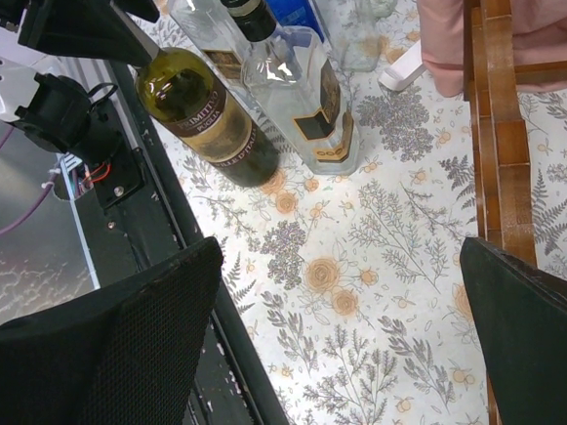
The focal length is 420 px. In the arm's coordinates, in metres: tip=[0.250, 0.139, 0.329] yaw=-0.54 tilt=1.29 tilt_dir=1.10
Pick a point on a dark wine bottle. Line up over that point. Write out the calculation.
Dark wine bottle: at (186, 98)
Spot straight below the gripper: (422, 334)
Error right in the picture ≈ -0.184 m
Error up in the picture ≈ 0.195 m
Picture right, in the arm's axes = (cos(yaw), sin(yaw)) = (cos(-0.54), sin(-0.54)) = (0.858, -0.514)
Picture up, in the arm's axes = (-sin(yaw), cos(yaw)) = (0.514, 0.858)
Move = error right × picture right + error up × picture up = -0.184 × (0.858, -0.514) + 0.195 × (0.514, 0.858) = (-0.058, 0.262) m
Goal = tip + move = (0.250, 0.139) + (-0.058, 0.262) = (0.192, 0.401) m
Distance to move = √((-0.058)² + 0.262²) = 0.268 m
Already lined up (within 0.02 m)? 0.268 ≥ 0.02, so no
